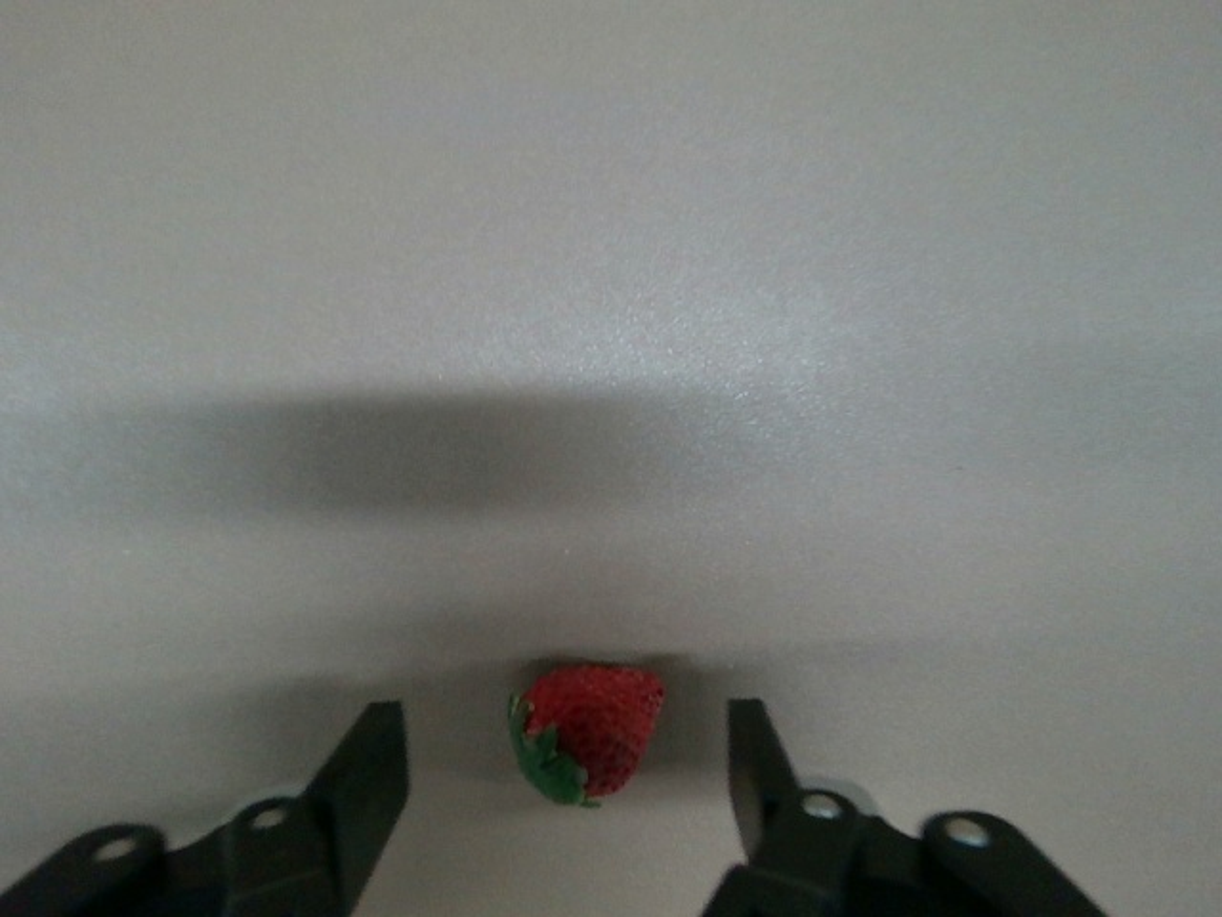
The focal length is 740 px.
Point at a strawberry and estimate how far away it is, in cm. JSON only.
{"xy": [583, 721], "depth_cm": 16.4}
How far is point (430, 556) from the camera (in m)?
0.175
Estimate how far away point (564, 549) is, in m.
0.176
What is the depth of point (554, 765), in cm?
16.1
